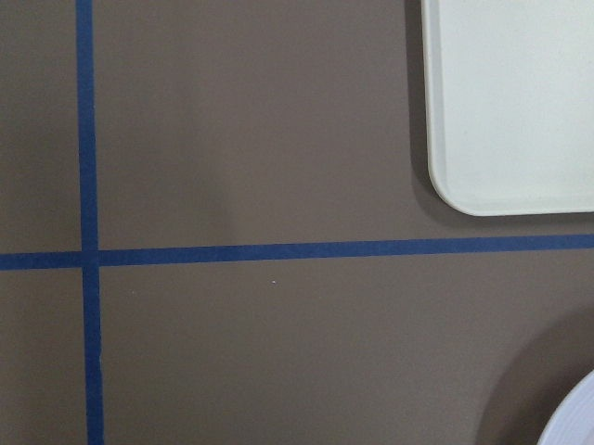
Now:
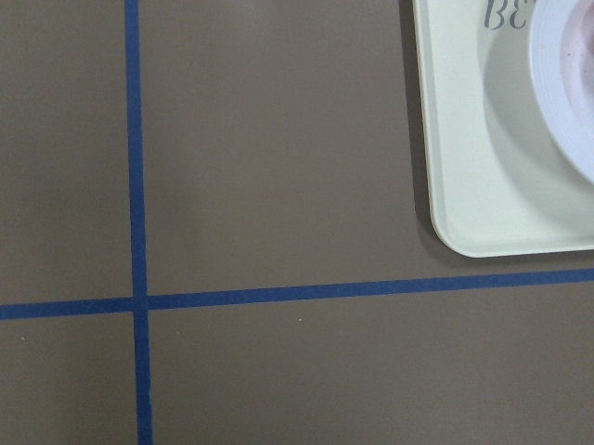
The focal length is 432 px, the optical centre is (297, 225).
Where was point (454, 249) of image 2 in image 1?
[454, 207]
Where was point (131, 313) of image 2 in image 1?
[79, 269]
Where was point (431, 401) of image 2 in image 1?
[419, 377]
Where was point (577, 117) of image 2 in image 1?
out of view
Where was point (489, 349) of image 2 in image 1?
[489, 322]
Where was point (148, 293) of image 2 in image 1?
[100, 247]
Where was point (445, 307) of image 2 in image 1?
[440, 272]
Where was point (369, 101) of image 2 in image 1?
[363, 30]
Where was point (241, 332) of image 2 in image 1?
[206, 294]
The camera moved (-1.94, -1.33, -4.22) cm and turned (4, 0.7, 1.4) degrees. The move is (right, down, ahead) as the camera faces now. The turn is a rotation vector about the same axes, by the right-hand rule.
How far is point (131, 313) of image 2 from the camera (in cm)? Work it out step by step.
In image 1: (79, 269)
Lens distortion: small
Corrected for the turn = (79, 269) rotated by (-4, -0.7, -1.4) degrees = (72, 306)
Shift in x = 72 − 131 = -59 px
Pixels from centre = 72 − 297 = -225 px
Depth = (focal length × move right − pixels from centre × move ahead) / shift = (432 × (-1.94) − (-225) × (-4.22)) / (-59) = (-838.08 − 949.5) / (-59) = -1787.58 / (-59) = 30.3 cm
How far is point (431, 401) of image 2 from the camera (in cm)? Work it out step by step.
In image 1: (419, 377)
Lens distortion: small
Corrected for the turn = (419, 377) rotated by (-4, -0.7, -1.4) degrees = (421, 408)
Shift in x = 421 − 431 = -10 px
Pixels from centre = 421 − 297 = 124 px
Depth = (focal length × move right − pixels from centre × move ahead) / shift = (432 × (-1.94) − 124 × (-4.22)) / (-10) = (-838.08 − (-523.28)) / (-10) = -314.8 / (-10) = 31.5 cm
